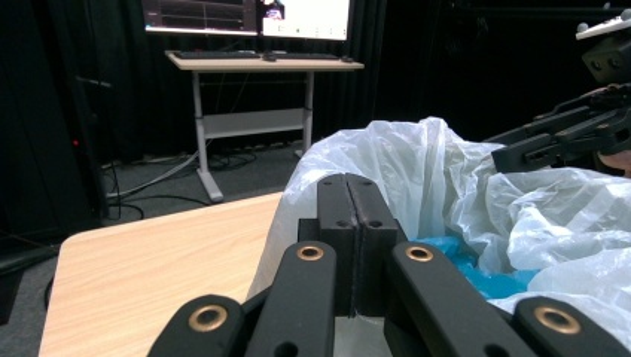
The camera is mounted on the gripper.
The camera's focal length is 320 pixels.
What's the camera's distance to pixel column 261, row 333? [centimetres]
Close to 4.9 centimetres.
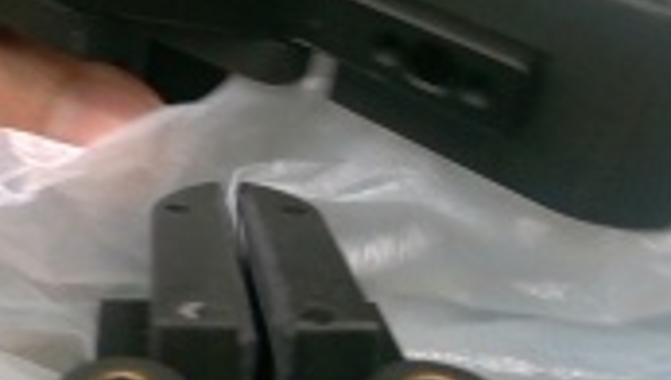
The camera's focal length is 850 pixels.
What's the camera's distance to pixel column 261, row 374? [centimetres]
Close to 8.0 centimetres.
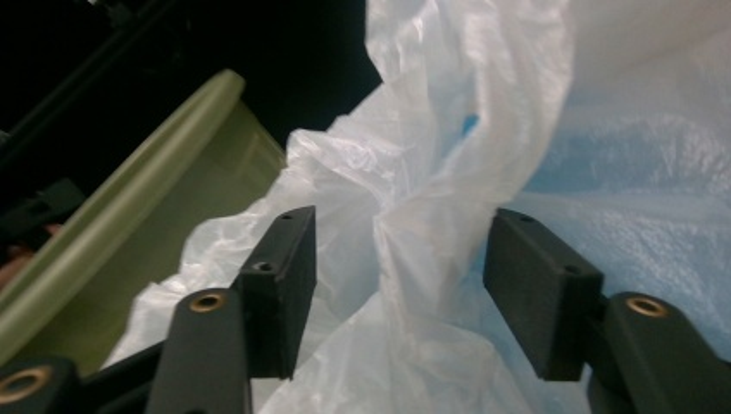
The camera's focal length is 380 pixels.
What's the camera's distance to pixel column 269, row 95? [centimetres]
Close to 103.7 centimetres.
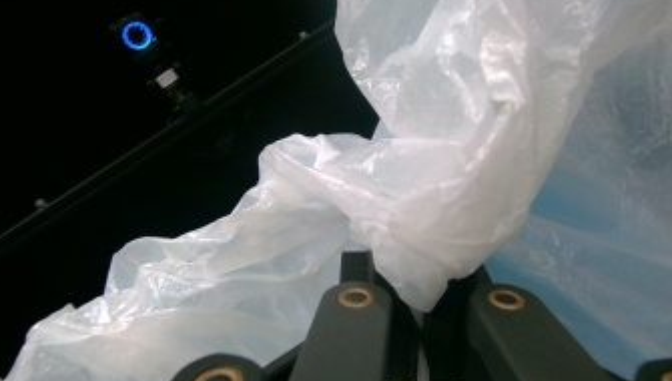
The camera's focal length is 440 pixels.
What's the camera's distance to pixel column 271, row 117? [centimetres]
Close to 108.3 centimetres.
